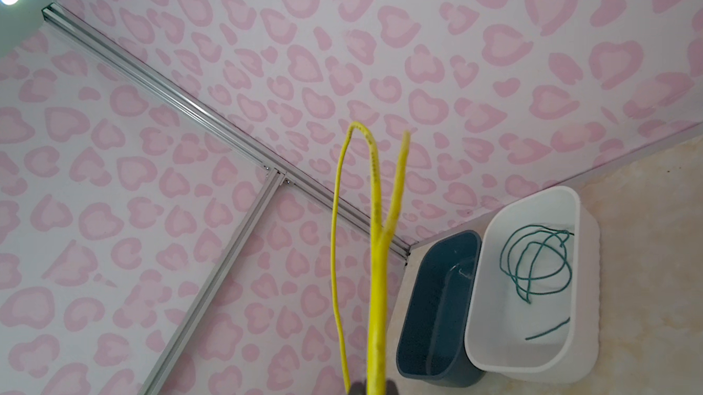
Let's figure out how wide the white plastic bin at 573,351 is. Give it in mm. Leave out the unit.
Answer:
166
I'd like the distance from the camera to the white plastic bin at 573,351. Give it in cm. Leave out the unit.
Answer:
37.0
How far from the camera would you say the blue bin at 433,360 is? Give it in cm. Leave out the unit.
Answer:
62.6
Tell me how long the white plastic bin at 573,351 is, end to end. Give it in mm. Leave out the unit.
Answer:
253
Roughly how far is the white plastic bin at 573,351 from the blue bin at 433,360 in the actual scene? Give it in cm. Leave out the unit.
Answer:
29.9
